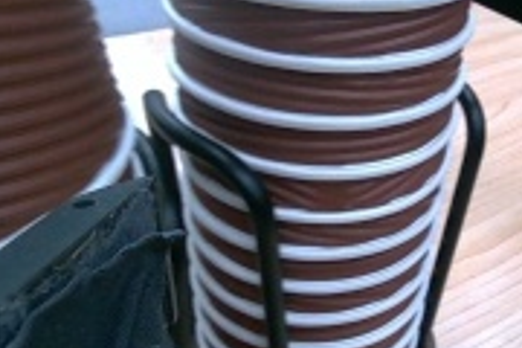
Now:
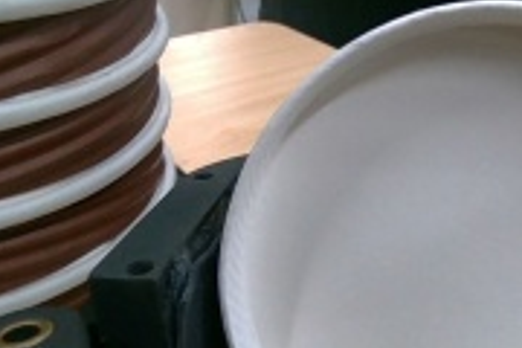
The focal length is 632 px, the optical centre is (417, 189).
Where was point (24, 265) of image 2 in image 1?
[413, 92]
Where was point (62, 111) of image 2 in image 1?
[450, 0]
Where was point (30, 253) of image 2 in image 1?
[416, 86]
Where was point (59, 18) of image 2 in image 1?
out of view
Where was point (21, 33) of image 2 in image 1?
out of view
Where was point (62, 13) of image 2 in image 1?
out of view
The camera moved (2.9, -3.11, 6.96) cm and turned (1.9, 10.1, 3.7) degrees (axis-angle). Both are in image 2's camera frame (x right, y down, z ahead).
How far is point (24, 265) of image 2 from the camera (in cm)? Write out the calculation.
Match in image 1: (413, 92)
Lens distortion: small
Corrected for the turn = (413, 92) rotated by (-1.9, -10.1, -3.7) degrees = (295, 116)
Parallax in x = 295 - 24 = 271 px
Pixels from centre = 295 - 417 = -122 px
Depth = (focal length · move right - pixels from centre · move ahead) / parallax = (632 · 2.9 - (-122) · 6.96) / 271 = (1832.8 - (-849.12)) / 271 = 2681.92 / 271 = 9.9 cm
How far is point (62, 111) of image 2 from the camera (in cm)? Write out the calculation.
Match in image 1: (450, 0)
Lens distortion: small
Corrected for the turn = (450, 0) rotated by (-1.9, -10.1, -3.7) degrees = (327, 23)
Parallax in x = 327 - 62 = 265 px
Pixels from centre = 327 - 417 = -90 px
Depth = (focal length · move right - pixels from centre · move ahead) / parallax = (632 · 2.9 - (-90) · 6.96) / 265 = (1832.8 - (-626.4)) / 265 = 2459.2 / 265 = 9.3 cm
